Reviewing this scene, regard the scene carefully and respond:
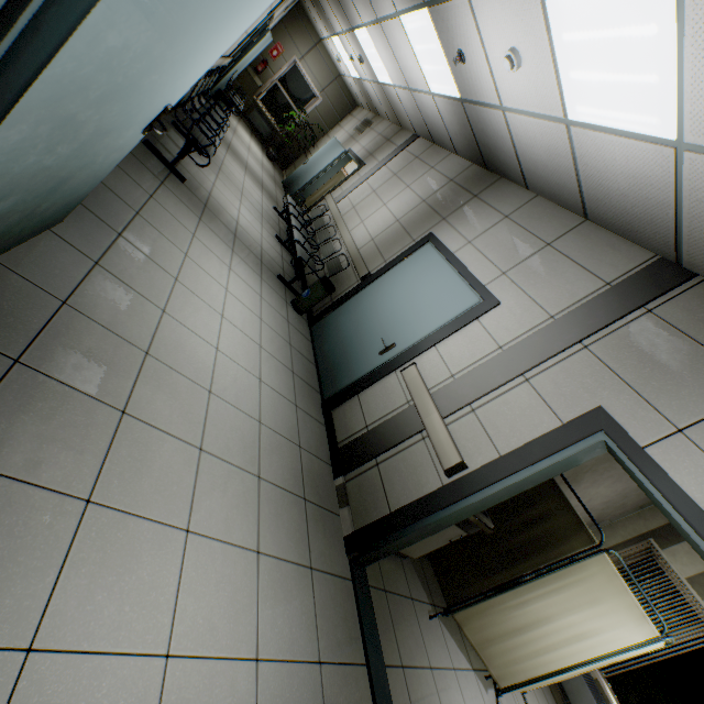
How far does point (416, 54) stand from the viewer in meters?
4.70

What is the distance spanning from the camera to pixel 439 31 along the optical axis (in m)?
3.77

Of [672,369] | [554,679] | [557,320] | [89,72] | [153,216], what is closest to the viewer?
[89,72]

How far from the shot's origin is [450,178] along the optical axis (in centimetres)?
541

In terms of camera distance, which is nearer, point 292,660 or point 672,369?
point 292,660

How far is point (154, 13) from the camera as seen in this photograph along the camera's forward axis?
37.6 inches

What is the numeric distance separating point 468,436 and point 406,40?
5209mm

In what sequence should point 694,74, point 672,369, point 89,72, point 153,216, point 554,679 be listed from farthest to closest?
point 554,679 → point 153,216 → point 672,369 → point 694,74 → point 89,72

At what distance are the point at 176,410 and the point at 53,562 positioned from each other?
3.23 feet

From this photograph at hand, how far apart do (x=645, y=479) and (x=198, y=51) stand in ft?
10.4

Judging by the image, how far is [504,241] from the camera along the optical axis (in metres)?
3.92

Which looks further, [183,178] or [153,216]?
[183,178]

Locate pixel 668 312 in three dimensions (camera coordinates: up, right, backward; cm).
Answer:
(28, 226, -252)

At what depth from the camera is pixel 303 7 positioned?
9.89m

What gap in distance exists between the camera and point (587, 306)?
2869mm

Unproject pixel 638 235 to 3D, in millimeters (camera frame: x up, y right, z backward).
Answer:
(941, 2325, -2855)

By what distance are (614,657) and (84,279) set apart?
5295 mm

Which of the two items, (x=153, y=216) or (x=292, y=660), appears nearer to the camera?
(x=292, y=660)

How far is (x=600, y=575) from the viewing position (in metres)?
3.12

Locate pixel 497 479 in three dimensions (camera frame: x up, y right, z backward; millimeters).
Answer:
(-904, 1037, -2504)

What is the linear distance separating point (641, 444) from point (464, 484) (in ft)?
3.69

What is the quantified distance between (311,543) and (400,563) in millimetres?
1439

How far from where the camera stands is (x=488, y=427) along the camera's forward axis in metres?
2.79
